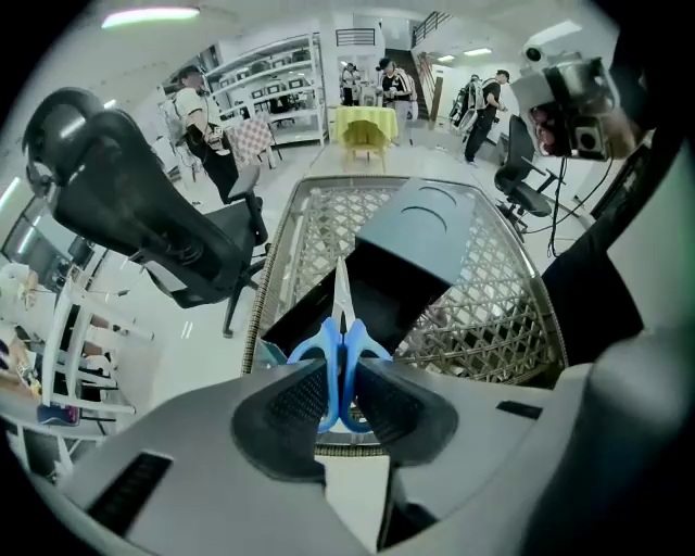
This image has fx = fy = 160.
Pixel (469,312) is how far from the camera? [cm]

22.7

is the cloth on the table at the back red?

No, it's yellow.

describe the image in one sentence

A gripper holds blue-handled scissors over a glass-topped woven table with a box on it, in a bright room with office chairs, shelves and several people in the background.

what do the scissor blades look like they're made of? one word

Metal

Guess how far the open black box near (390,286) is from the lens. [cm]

26.7

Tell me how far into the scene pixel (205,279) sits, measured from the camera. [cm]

47.7

